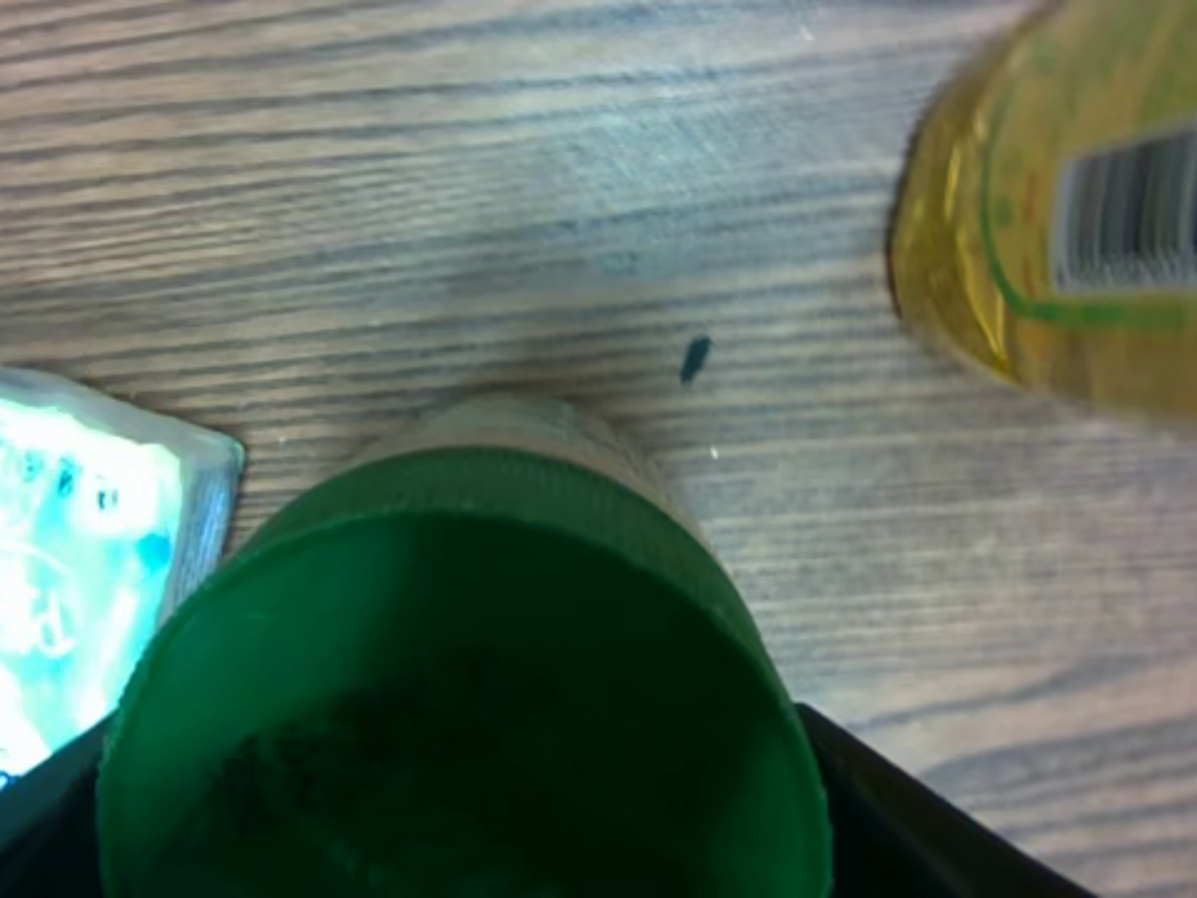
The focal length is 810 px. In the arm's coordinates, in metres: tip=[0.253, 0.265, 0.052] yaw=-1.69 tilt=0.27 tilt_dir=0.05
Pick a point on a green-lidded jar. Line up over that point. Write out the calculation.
Green-lidded jar: pixel (457, 707)
Where the gripper would land: (490, 742)
Offset right in the picture ≈ -0.001 m
Offset up in the picture ≈ 0.018 m
Picture right, in the arm's axes = (cos(yaw), sin(yaw)) = (cos(-1.69), sin(-1.69)) = (-0.119, -0.993)
Picture up, in the arm's axes = (-sin(yaw), cos(yaw)) = (0.993, -0.119)
Move = offset right × picture right + offset up × picture up = -0.001 × (-0.119, -0.993) + 0.018 × (0.993, -0.119) = (0.018, -0.001) m
New position = tip + move = (0.253, 0.265) + (0.018, -0.001) = (0.271, 0.264) m
Distance to move = √(0.018² + (-0.001)²) = 0.018 m
Lined up already (within 0.02 m)? 0.018 < 0.02, so yes
